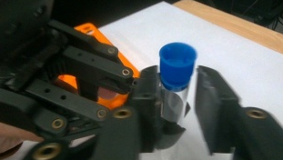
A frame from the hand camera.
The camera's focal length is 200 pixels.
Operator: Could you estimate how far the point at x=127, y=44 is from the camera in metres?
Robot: approx. 0.460 meters
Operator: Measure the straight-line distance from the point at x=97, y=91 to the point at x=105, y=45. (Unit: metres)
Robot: approx. 0.043 meters
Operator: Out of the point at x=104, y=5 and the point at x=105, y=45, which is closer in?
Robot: the point at x=105, y=45
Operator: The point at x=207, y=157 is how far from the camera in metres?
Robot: approx. 0.245 meters
